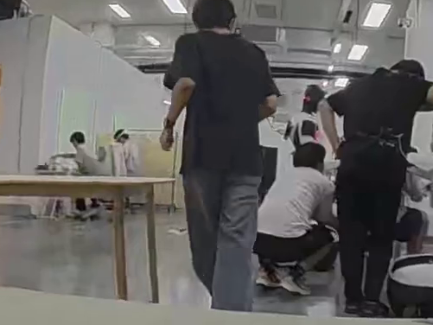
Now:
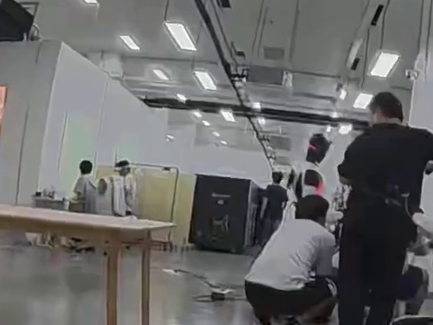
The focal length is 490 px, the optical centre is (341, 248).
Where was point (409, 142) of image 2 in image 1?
[399, 84]
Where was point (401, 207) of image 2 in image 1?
[395, 148]
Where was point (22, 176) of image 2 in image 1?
[23, 153]
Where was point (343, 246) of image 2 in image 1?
[340, 191]
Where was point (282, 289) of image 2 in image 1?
[284, 236]
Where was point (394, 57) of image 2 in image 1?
[386, 7]
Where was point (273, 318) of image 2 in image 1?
[277, 266]
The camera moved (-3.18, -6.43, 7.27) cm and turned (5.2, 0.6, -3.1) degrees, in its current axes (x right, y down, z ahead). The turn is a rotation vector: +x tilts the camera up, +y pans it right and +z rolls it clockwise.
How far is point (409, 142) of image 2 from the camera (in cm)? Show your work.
Match in image 1: (399, 84)
Lens distortion: too large to triangulate
Depth: about 262.7 cm
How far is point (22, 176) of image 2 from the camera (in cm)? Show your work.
Match in image 1: (23, 153)
Lens distortion: too large to triangulate
Depth: about 604.6 cm
